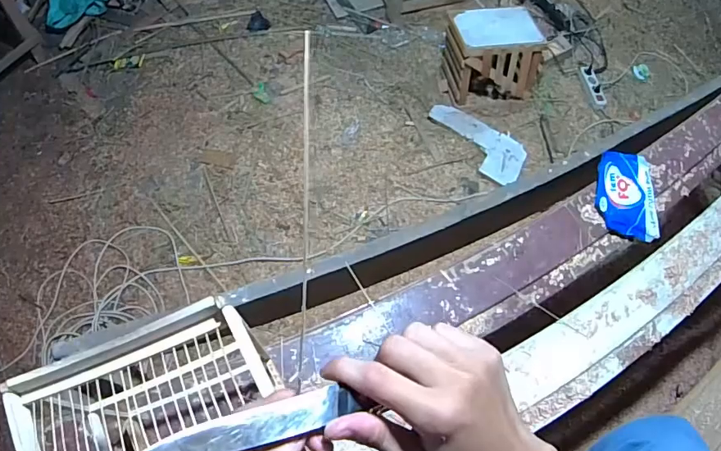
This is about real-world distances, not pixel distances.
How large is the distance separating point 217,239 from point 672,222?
144.4cm

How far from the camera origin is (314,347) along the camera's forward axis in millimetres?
710

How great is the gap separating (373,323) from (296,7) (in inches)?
60.00

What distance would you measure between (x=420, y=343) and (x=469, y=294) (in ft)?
1.620

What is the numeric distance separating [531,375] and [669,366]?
0.703m

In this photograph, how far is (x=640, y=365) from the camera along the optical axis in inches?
42.33

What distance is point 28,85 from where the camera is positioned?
1.621 m

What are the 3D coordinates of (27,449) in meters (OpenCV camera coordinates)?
(-0.254, 0.196, 0.315)

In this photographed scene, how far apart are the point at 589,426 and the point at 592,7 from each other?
1.697 metres

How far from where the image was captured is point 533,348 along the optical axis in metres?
0.740

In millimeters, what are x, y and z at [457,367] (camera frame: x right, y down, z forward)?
(58, 81, 279)

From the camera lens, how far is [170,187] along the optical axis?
145.0cm

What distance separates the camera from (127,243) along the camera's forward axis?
4.449 feet

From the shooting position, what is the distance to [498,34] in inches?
55.36

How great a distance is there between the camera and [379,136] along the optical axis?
1.572 m

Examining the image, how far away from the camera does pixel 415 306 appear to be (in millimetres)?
756

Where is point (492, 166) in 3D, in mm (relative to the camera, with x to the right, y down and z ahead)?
(415, -170, 1526)
